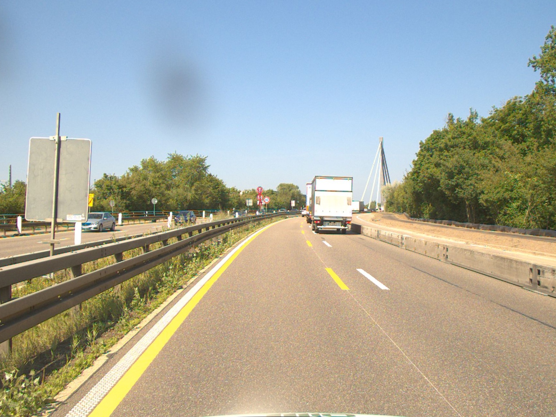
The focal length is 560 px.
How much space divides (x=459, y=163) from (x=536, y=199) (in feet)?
34.9

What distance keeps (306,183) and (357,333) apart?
5043 centimetres

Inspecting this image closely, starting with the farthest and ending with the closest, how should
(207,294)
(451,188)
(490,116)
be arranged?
1. (490,116)
2. (451,188)
3. (207,294)

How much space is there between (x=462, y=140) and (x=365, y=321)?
4648 cm

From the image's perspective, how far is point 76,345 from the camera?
18.5 feet

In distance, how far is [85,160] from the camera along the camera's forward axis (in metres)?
11.3

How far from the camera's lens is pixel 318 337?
6663 millimetres

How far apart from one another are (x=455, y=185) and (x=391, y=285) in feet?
128

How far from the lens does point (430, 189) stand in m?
58.2

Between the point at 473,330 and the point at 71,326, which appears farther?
the point at 473,330

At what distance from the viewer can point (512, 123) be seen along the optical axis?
56.8 metres

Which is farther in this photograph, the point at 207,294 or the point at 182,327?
the point at 207,294

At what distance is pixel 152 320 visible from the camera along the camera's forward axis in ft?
24.6

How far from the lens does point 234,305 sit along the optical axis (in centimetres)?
866

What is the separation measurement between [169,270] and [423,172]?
46.2m

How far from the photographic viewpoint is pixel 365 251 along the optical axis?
803 inches

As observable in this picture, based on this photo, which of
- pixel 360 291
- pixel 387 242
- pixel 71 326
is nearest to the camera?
pixel 71 326

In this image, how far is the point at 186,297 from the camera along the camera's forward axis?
9399 mm

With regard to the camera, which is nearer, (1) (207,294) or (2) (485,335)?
(2) (485,335)

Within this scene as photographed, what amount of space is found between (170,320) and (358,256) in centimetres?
1104

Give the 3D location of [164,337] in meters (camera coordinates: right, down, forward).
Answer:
(-1.38, 1.50, 6.87)

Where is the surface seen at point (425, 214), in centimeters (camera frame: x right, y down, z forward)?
(1746, 70, 6609)

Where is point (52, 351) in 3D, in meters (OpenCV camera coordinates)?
(-2.28, 1.38, 5.70)
